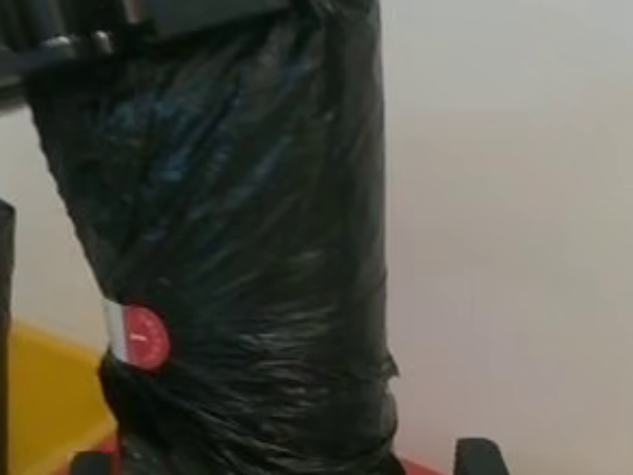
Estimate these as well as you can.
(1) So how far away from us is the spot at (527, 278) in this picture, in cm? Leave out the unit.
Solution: 44.2
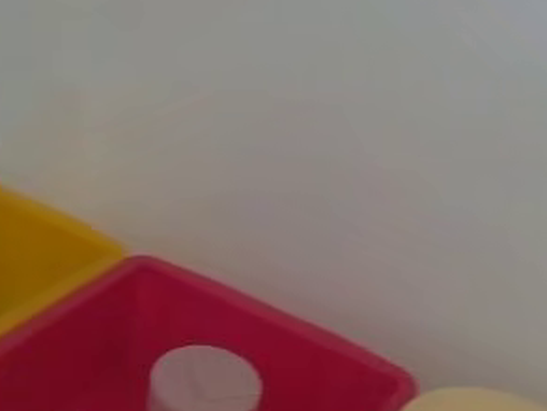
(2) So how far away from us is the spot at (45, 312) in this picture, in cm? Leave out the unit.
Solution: 37.2
